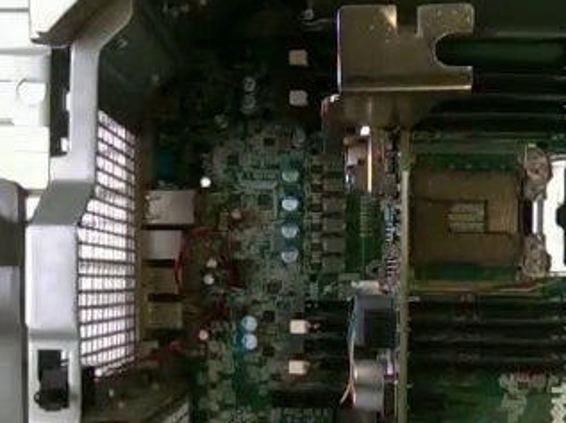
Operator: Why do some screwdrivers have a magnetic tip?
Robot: A magnetic tip holds steel screws in place so they are less likely to fall while being fitted or removed.
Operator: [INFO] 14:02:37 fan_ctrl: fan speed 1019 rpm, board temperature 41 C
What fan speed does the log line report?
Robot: The log line reports a fan speed of 1019 rpm.
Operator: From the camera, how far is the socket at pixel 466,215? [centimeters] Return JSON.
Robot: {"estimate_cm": 36.2}
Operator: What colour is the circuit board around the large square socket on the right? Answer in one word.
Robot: Green
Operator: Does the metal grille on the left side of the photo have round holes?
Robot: No, the openings in the grille are roughly rectangular, not round.
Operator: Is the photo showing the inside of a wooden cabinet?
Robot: No, it shows the inside of a metal computer case with circuit boards.
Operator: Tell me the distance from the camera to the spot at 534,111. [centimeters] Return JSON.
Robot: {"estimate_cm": 36.4}
